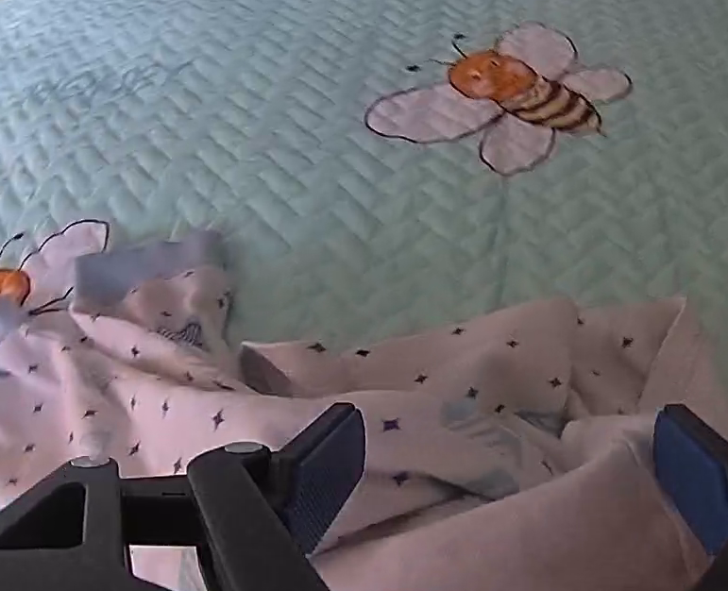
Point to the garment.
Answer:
[331, 391]

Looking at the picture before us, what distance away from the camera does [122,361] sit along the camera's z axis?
0.269 m

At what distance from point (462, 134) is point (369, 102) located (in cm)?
6.5

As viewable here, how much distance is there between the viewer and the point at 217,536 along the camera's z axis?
80 millimetres

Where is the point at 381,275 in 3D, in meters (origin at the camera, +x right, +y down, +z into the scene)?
(0.008, -0.009, 0.314)

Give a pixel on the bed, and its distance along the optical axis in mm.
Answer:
[615, 193], 344 mm

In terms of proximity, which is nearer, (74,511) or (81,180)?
(74,511)

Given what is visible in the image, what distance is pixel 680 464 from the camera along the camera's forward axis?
0.361 feet

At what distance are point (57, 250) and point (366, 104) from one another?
0.659ft

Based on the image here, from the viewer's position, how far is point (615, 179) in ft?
1.150

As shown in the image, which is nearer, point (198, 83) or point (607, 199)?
point (607, 199)

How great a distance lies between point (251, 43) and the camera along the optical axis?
18.78 inches

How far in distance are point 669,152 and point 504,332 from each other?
0.645ft

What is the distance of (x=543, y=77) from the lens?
16.81 inches

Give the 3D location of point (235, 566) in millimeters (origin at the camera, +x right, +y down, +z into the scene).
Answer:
(-15, 30, 74)

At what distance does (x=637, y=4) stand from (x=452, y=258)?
34.4 cm

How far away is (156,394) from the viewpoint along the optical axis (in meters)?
0.238

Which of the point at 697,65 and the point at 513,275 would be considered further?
the point at 697,65

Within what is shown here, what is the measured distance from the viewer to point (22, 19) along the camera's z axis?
56.3cm
